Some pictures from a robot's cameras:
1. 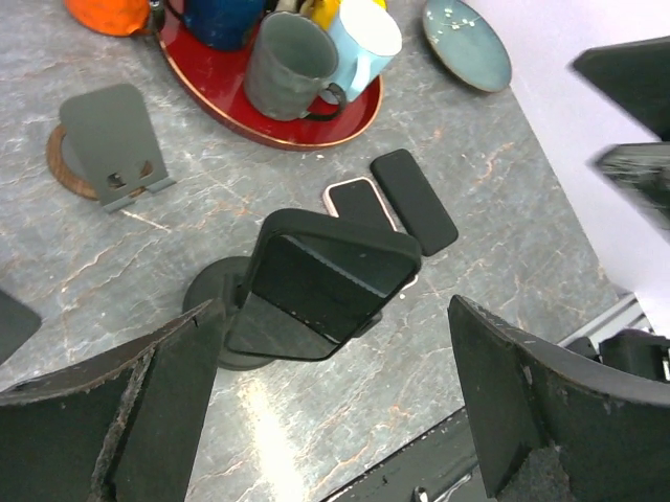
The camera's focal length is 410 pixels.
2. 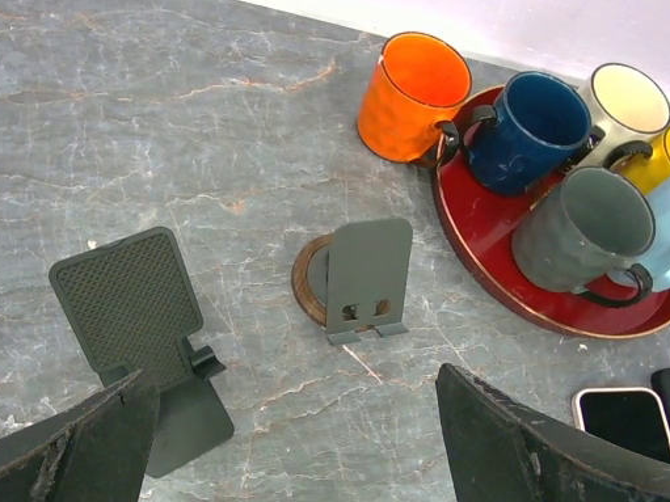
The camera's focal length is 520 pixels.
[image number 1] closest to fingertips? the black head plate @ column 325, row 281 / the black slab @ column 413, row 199 The black head plate
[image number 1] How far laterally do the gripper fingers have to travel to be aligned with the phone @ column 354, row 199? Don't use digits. Right: two centimetres
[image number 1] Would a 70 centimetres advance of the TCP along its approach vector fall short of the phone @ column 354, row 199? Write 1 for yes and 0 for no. 0
